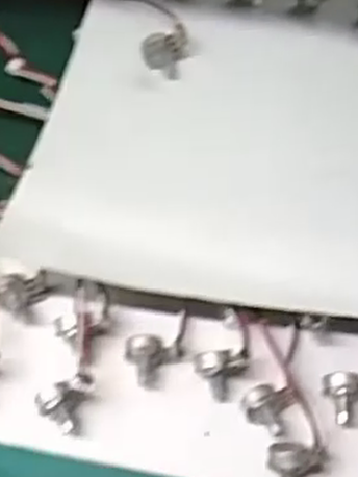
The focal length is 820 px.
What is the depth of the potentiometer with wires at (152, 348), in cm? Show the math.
Endpoints: (124, 357), (187, 325)
Real size ~ 3.0 cm
Size in pixels = sqrt((187 - 124)**2 + (357 - 325)**2) = 71 px
Depth = focal length * real size / size in pixels = 820 * 3.0 / 71 = 34.6 cm
